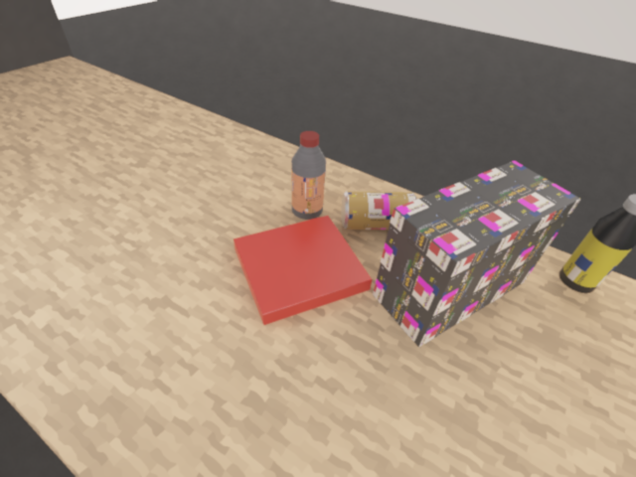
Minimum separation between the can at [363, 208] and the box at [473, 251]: 3 inches
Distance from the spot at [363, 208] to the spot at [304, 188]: 4 inches
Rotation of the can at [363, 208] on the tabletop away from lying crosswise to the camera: 2 degrees
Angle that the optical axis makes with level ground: 44 degrees
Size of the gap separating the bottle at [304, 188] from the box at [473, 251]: 8 inches
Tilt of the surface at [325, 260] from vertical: 90 degrees
